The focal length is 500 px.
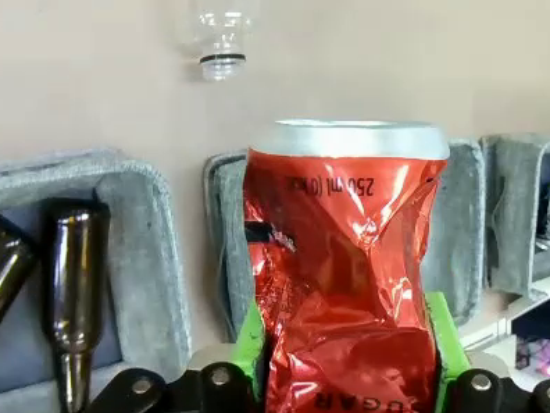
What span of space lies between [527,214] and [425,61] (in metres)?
0.24

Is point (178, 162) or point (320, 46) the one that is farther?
point (320, 46)

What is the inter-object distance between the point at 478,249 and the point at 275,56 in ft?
1.02

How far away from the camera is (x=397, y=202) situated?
0.11 meters

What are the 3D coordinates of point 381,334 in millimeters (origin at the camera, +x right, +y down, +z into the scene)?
(24, 30, 113)

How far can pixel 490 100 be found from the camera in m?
0.68

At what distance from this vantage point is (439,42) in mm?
617

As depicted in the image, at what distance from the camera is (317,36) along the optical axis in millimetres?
525

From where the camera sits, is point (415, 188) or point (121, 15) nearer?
point (415, 188)

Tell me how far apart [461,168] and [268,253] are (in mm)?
469

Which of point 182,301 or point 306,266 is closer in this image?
point 306,266

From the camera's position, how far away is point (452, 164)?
551 millimetres

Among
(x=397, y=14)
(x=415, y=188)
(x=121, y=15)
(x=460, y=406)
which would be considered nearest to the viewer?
(x=460, y=406)

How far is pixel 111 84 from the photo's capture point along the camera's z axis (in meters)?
0.43

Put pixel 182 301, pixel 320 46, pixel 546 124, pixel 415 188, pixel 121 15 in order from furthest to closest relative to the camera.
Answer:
pixel 546 124 → pixel 320 46 → pixel 121 15 → pixel 182 301 → pixel 415 188

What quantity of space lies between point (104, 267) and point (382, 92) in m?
0.37

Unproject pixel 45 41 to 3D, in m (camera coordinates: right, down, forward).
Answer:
(-0.203, -0.142, 0.394)

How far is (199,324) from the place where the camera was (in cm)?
47.9

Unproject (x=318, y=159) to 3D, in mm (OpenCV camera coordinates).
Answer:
(9, -10, 107)

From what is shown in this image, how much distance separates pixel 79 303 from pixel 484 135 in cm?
56.9

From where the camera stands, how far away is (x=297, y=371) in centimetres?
11.5

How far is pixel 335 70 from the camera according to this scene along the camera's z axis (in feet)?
1.77

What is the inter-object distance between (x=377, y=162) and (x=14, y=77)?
38.3cm
